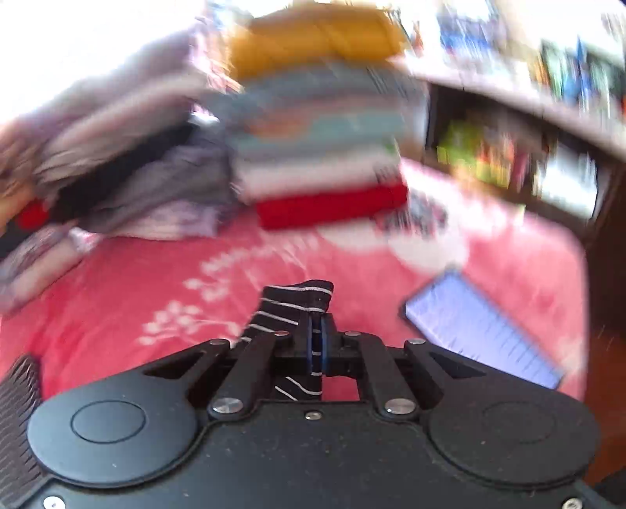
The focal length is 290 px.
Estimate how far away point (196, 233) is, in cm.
32.0
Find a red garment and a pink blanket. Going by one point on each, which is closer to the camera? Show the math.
Red garment: pixel (324, 207), depth ≈ 32.0 cm
Pink blanket: pixel (140, 301), depth ≈ 25.3 cm
Compare the depths: 25.3 < 32.0
Closer: pink blanket
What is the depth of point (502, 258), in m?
0.27
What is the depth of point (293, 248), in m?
0.30
